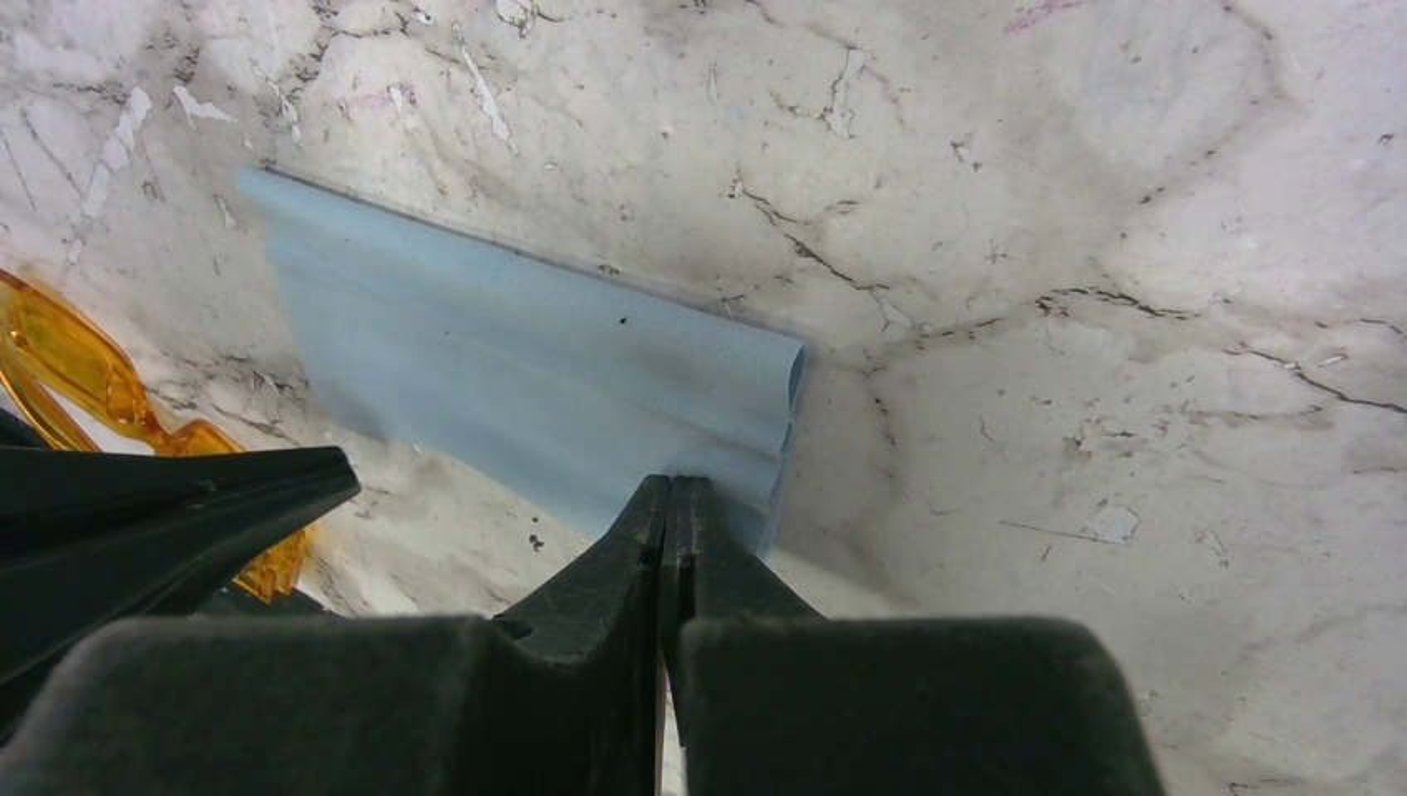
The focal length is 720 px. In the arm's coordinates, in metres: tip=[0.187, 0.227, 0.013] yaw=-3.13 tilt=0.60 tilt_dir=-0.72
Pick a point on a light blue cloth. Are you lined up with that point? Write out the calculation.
Light blue cloth: pixel (490, 357)
Going straight down, the gripper lands at: (685, 480)
Error right in the picture ≈ -0.047 m
Error up in the picture ≈ 0.021 m
Picture right, in the arm's axes = (cos(yaw), sin(yaw)) = (cos(-3.13), sin(-3.13)) = (-1.000, -0.012)
Picture up, in the arm's axes = (-sin(yaw), cos(yaw)) = (0.012, -1.000)
Move = error right · picture right + error up · picture up = -0.047 · (-1.000, -0.012) + 0.021 · (0.012, -1.000) = (0.047, -0.020) m
Goal = tip + move = (0.187, 0.227) + (0.047, -0.020) = (0.234, 0.207) m
Length of the move = √(0.047² + (-0.020)²) = 0.051 m
Lined up (within 0.02 m)? 0.051 ≥ 0.02, so no
